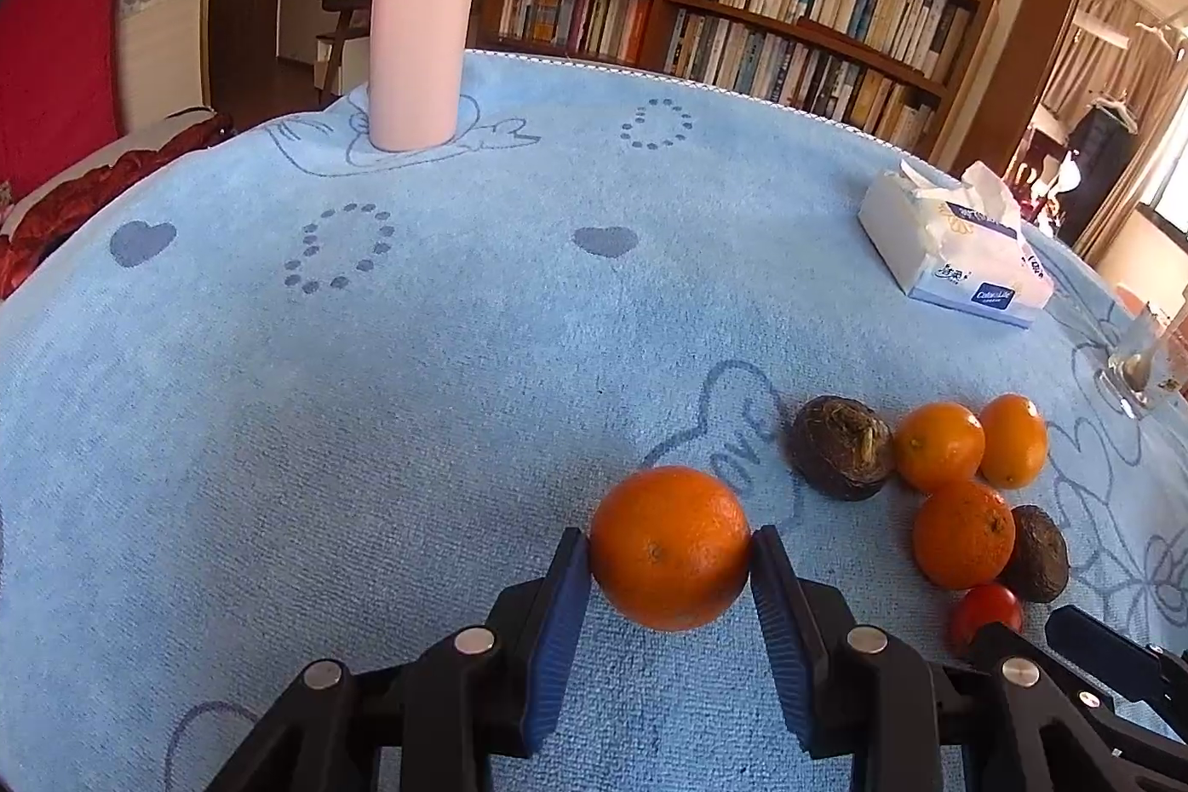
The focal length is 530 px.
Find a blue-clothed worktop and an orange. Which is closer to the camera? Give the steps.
Blue-clothed worktop: at (335, 372), depth ~ 15.4 cm
Orange: at (669, 547), depth ~ 10.8 cm
Depths: 10.8 < 15.4
Closer: orange
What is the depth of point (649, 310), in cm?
21.5
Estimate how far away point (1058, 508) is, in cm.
20.1
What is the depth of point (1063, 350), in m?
0.310
